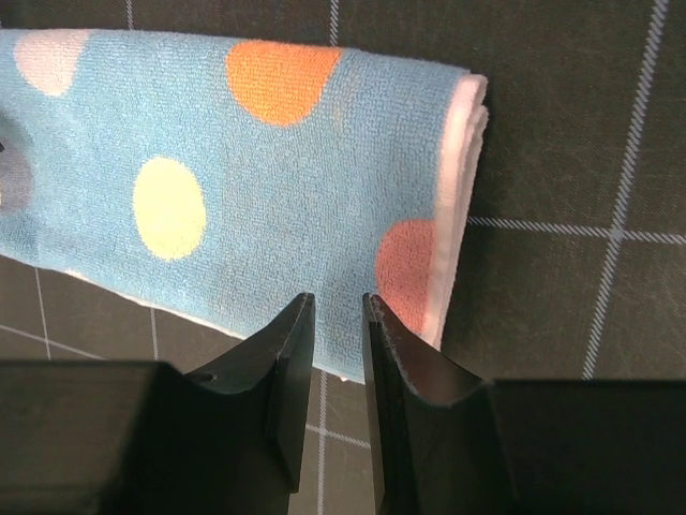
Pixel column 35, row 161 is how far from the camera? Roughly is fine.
22 centimetres
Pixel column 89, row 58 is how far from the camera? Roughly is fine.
18 centimetres
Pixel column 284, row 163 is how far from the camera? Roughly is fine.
16 centimetres
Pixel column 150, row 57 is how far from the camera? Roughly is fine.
17 centimetres
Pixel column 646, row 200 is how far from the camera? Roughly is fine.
13 centimetres
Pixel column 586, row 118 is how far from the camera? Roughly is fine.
13 centimetres
